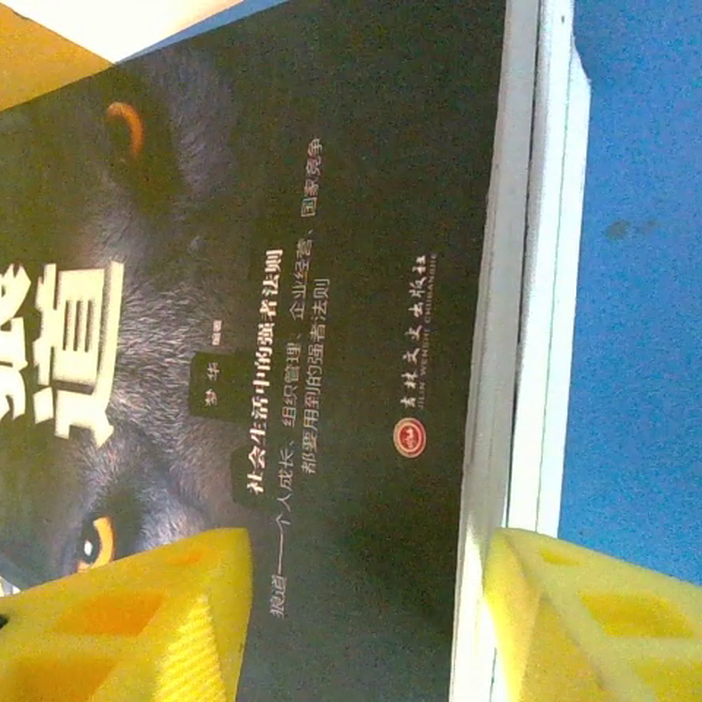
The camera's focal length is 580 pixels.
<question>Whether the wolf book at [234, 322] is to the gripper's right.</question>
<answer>No</answer>
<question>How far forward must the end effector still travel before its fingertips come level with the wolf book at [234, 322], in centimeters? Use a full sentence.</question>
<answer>The approach-axis offset between the TCP and the wolf book at [234, 322] is 3.7 cm.</answer>
